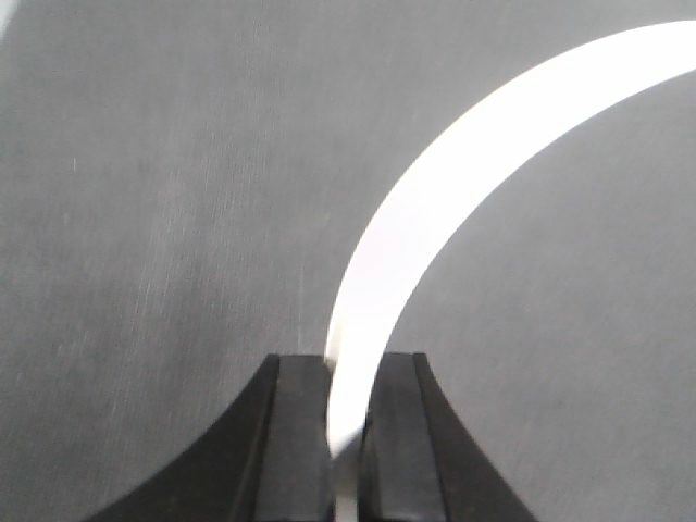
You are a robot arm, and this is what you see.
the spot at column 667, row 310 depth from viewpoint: 38 centimeters
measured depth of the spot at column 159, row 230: 36 centimeters
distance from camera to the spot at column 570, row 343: 35 centimeters
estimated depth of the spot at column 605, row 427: 33 centimeters
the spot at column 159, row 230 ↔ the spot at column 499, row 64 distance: 35 centimeters
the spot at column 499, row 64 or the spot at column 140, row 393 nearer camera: The spot at column 140, row 393
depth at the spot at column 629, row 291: 38 centimeters
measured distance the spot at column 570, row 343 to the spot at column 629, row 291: 7 centimeters
